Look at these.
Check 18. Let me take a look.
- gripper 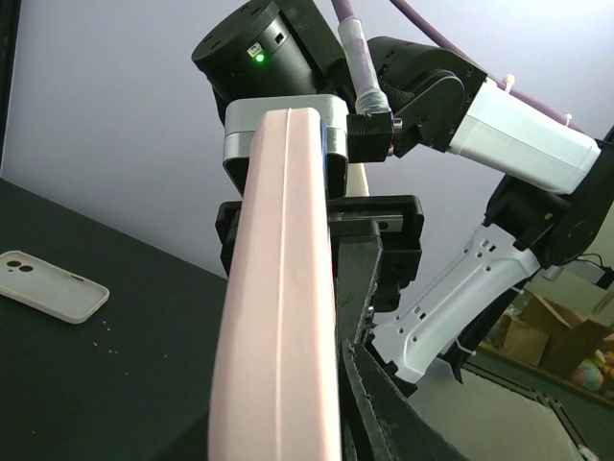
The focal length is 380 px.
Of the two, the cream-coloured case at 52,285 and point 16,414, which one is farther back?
the cream-coloured case at 52,285
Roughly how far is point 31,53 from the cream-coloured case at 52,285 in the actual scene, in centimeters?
45.1 cm
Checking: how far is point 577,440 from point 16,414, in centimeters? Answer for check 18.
91.8 cm
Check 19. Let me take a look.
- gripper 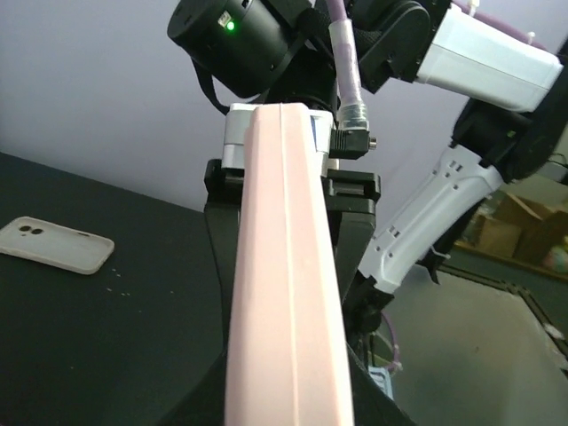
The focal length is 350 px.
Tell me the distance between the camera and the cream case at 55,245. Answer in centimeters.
52.4 cm
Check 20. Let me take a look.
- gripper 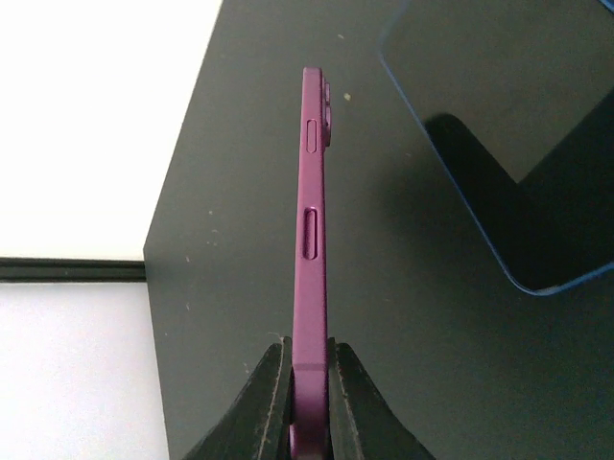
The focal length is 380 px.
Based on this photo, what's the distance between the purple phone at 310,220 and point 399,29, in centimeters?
13.5 cm
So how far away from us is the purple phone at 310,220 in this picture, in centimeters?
10.1 cm
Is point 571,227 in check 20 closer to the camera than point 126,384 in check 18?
yes
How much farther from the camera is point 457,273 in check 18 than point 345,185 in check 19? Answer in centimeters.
22.1 cm
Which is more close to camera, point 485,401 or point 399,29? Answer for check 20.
point 485,401
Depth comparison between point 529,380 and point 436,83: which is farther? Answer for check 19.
point 529,380
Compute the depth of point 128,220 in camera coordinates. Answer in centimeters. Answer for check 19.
62.9 cm
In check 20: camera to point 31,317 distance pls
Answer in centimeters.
57.1 cm
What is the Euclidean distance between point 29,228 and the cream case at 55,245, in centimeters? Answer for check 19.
5.6 cm
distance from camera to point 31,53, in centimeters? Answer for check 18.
67.2 cm
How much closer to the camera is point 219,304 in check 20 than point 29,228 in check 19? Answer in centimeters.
17.0 cm
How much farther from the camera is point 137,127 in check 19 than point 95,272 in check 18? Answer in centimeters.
13.5 cm
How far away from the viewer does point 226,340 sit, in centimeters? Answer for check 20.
34.9 cm
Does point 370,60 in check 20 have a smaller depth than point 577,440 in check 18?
yes
